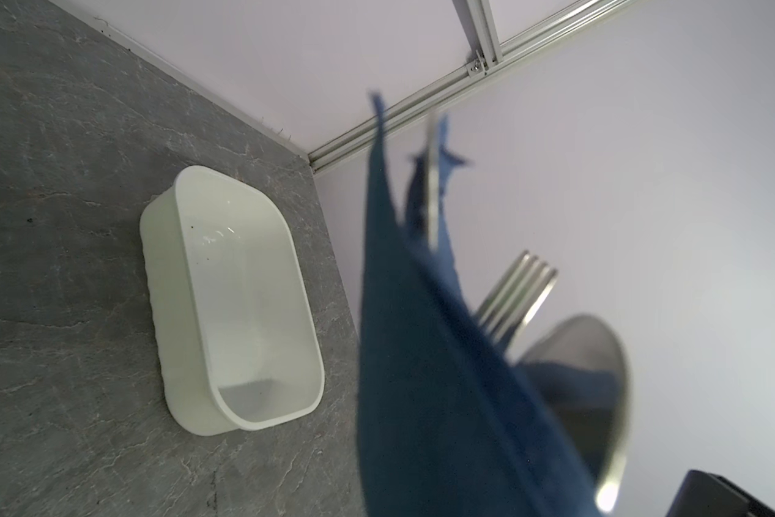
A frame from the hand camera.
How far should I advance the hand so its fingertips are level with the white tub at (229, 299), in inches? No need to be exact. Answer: approximately 13 inches
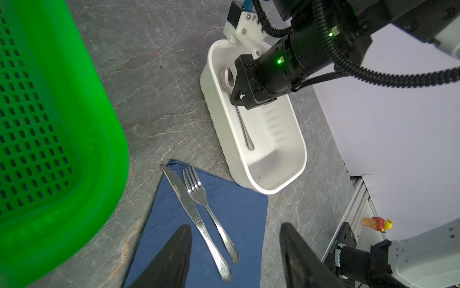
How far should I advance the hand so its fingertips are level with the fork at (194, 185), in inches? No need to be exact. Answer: approximately 5 inches
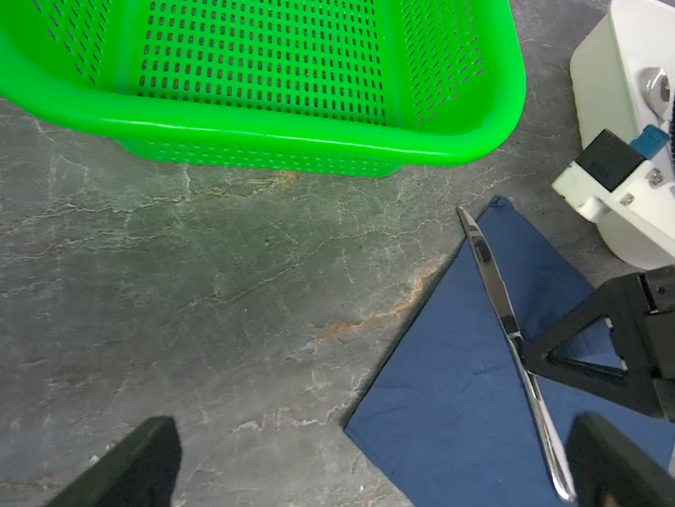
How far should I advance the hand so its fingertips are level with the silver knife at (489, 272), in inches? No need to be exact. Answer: approximately 7 inches
